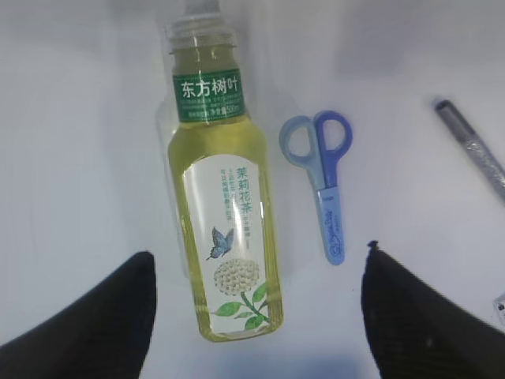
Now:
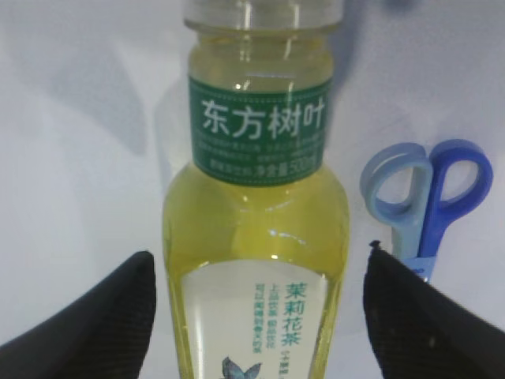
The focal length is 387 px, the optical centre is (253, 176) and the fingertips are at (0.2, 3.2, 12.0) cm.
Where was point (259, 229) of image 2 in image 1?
[216, 140]
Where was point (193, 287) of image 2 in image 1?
[189, 176]
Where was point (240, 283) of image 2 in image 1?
[212, 171]
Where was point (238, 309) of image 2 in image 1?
[214, 189]
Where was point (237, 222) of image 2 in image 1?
[205, 139]
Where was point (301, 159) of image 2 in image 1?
[231, 106]
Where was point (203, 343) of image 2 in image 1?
[200, 215]
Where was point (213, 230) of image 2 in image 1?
[194, 146]
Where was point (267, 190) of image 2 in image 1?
[217, 122]
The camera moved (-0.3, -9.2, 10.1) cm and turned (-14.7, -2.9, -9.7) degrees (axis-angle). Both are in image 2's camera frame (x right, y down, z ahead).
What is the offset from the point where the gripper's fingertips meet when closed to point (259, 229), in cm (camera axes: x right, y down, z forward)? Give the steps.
Match in image 1: (216, 140)
Lens distortion: small
With the camera's turn undone = (216, 140) rotated by (14.7, 2.9, 9.7) degrees = (250, 31)
Shift in y = 31 - 229 = -198 px
Pixels from centre = 31 - 176 = -145 px
Depth = (focal length × move down - pixels from centre × move ahead) / shift = (387 × (-9.2) - (-145) × 10.1) / (-198) = (-3560.4 - (-1464.5)) / (-198) = -2095.9 / (-198) = 10.6 cm
Right of the camera = (x - centre x) × depth / focal length = (259 - 253) × 10.6 / 387 = 0.2 cm
Down from the camera = (y - centre y) × depth / focal length = (229 - 176) × 10.6 / 387 = 1.5 cm
Offset = (right, down, depth) - fingertips = (0.2, 1.5, 10.6) - (0.2, 3.2, 12.0) = (0.0, -1.7, -1.4) cm
Between the fingers? no
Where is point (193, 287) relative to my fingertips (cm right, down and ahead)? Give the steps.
Match in image 1: (189, 176)
Lens distortion: small
With the camera's turn undone = (189, 176) rotated by (14.7, 2.9, 9.7) degrees = (217, 66)
Shift in y = 66 - 287 = -221 px
Pixels from centre = 66 - 176 = -110 px
Depth = (focal length × move down - pixels from centre × move ahead) / shift = (387 × (-9.2) - (-110) × 10.1) / (-221) = (-3560.4 - (-1111)) / (-221) = -2449.4 / (-221) = 11.1 cm
Right of the camera = (x - centre x) × depth / focal length = (193 - 253) × 11.1 / 387 = -1.7 cm
Down from the camera = (y - centre y) × depth / focal length = (287 - 176) × 11.1 / 387 = 3.2 cm
Offset = (right, down, depth) - fingertips = (-1.7, 3.2, 11.1) - (0.2, 3.2, 12.0) = (-1.9, 0.0, -0.9) cm
Between the fingers? yes
